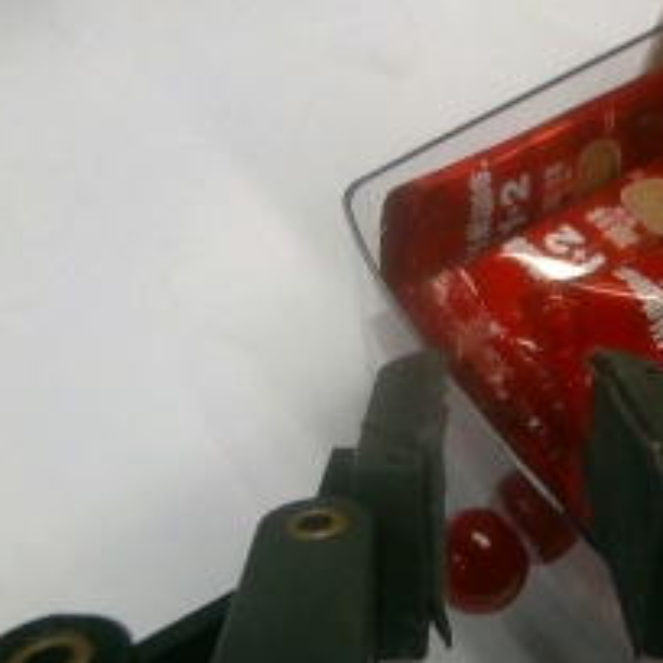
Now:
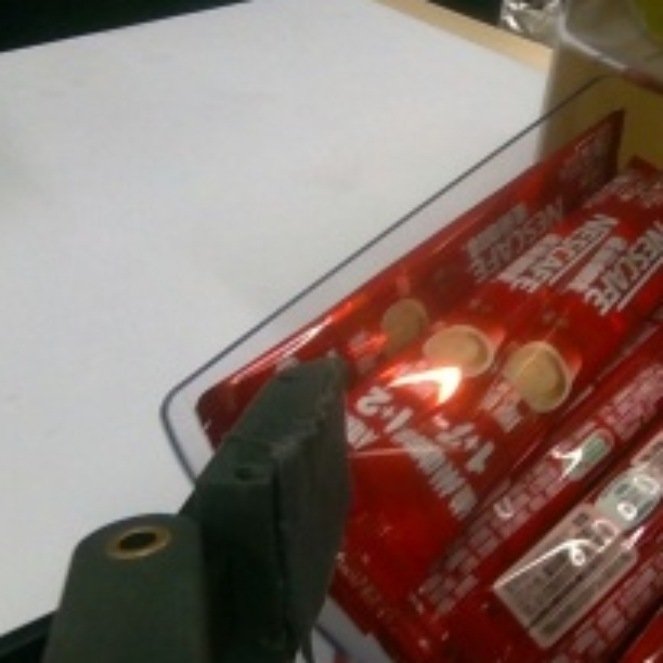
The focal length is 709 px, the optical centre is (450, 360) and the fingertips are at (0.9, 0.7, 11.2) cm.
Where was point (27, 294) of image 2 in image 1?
[15, 138]
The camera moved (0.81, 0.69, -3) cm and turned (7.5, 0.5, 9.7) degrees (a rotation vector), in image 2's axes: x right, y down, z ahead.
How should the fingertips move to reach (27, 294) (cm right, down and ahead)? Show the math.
Same point in image 1: (15, 138)
Lens distortion: small
With the camera's turn undone = (15, 138) rotated by (-7.5, -0.5, -9.7) degrees = (-5, 310)
Parallax in x = -5 - 27 = -32 px
Pixels from centre = -5 - 450 = -455 px
Depth = (focal length × move right - pixels from centre × move ahead) / parallax = (709 × 0.81 - (-455) × (-3)) / (-32) = (574.29 - 1365) / (-32) = -790.71 / (-32) = 24.7 cm
Right of the camera = (x - centre x) × depth / focal length = (27 - 450) × 24.7 / 709 = -14.7 cm
Down from the camera = (y - centre y) × depth / focal length = (294 - 360) × 24.7 / 709 = -2.3 cm
Offset = (right, down, depth) - fingertips = (-14.7, -2.3, 24.7) - (0.9, 0.7, 11.2) = (-15.6, -3.0, 13.5) cm
Between the fingers? no
